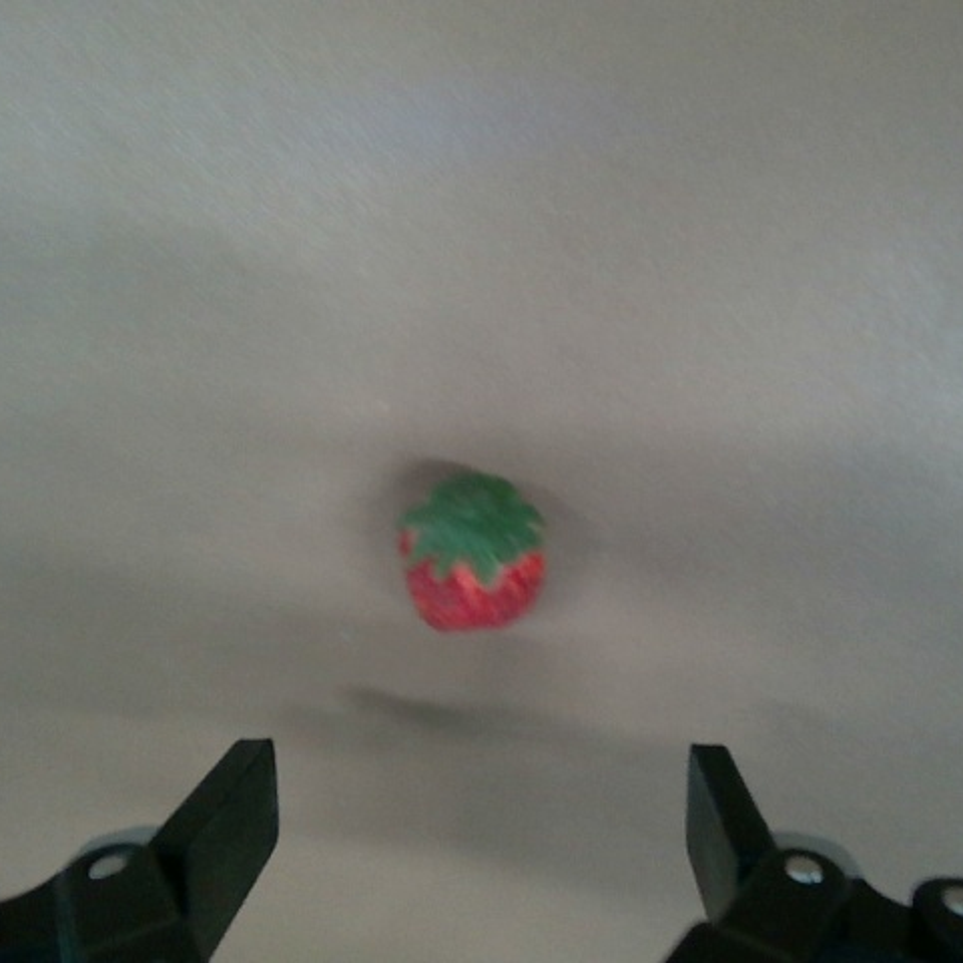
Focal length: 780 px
[request] How far are you from the strawberry? Measure from the fingertips.
[reply] about 4.6 cm
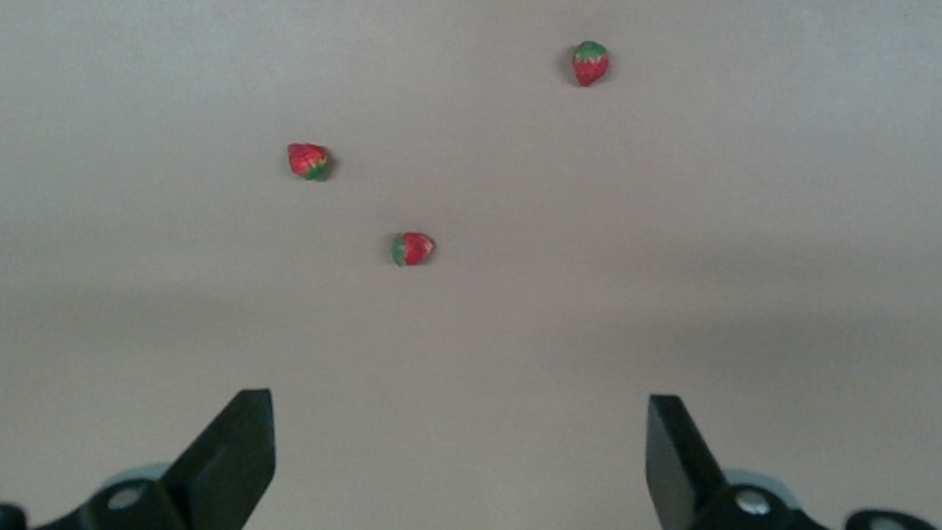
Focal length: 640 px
[request] How far are you from the strawberry @ x=589, y=56? Measure from the fingertips.
[reply] about 42.7 cm
